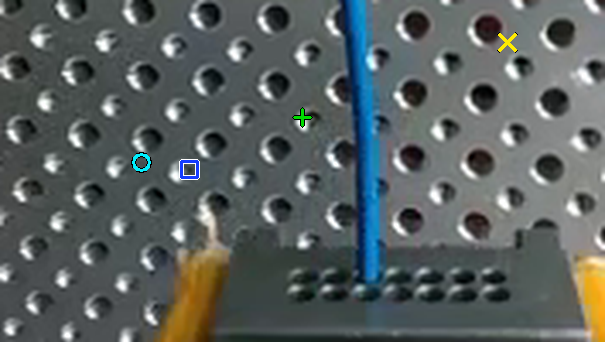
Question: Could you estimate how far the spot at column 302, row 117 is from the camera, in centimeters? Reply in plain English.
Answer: Close to 30.5 cm.

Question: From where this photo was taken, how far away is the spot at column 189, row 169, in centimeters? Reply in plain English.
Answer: About 32.1 cm from the camera.

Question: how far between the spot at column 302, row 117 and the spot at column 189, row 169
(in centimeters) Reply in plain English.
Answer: Roughly 4.1 cm in a straight line.

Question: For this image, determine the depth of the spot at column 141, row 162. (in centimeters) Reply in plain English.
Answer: Approximately 32.0 cm.

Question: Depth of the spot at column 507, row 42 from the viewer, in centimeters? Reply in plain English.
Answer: Estimated at 28.0 cm.

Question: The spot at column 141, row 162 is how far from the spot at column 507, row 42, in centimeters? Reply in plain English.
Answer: 11.7 cm or so.

